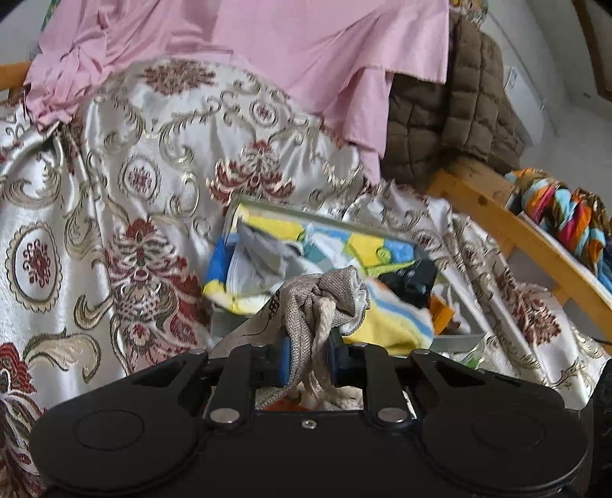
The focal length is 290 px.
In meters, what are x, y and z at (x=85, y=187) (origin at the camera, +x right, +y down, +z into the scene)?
(-0.257, -0.089, 0.244)

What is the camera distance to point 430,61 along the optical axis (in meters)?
0.612

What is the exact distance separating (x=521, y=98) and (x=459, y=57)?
3.653 feet

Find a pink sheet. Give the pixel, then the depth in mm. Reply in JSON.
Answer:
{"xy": [306, 49], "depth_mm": 760}

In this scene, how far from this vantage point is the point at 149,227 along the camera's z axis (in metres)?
0.287

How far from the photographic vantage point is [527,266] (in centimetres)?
53.1

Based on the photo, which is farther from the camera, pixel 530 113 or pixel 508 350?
pixel 530 113

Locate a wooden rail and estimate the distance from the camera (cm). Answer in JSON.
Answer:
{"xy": [508, 226], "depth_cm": 56.4}

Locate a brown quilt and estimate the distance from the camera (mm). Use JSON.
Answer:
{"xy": [451, 114], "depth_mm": 639}

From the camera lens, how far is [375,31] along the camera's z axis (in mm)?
643

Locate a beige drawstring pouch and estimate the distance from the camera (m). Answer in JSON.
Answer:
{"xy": [325, 295], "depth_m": 0.148}

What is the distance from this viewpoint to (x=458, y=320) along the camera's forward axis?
33.6cm

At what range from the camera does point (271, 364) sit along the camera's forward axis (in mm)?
99

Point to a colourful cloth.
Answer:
[566,218]

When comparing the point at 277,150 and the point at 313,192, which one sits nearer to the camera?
the point at 277,150

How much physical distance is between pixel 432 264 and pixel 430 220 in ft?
1.007

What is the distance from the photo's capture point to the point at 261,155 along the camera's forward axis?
48.0 cm

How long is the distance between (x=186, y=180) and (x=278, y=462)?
1.345 ft

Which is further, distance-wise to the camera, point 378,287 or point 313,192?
point 313,192

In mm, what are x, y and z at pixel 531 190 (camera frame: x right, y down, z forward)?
(564, -189, 547)

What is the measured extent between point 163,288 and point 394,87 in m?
0.802

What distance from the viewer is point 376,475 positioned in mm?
44
